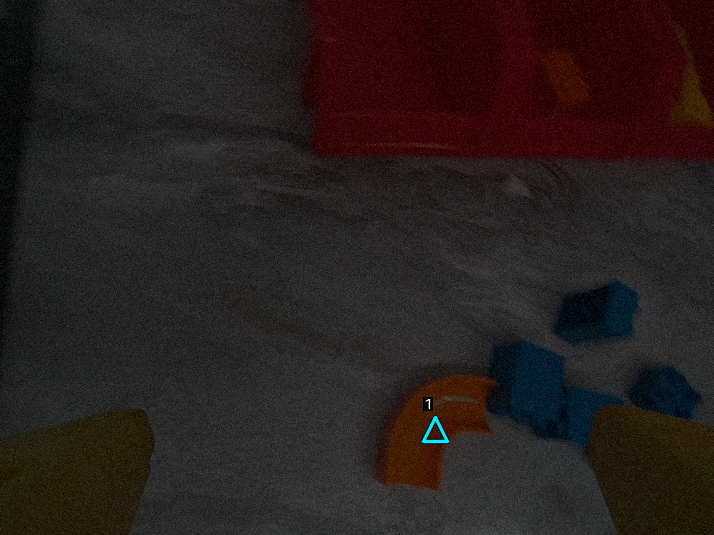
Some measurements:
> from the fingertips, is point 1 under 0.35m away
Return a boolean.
True
